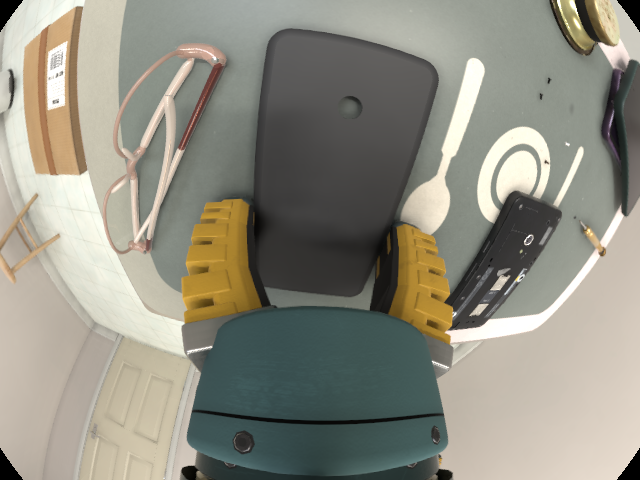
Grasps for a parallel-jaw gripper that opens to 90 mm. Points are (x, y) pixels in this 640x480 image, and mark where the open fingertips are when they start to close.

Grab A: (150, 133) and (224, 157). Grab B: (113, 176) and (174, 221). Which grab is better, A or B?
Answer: B

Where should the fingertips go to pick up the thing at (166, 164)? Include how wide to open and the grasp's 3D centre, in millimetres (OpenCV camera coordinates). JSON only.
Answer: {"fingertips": [[127, 136], [194, 156]], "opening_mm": 45, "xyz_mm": [-81, -47, 88]}

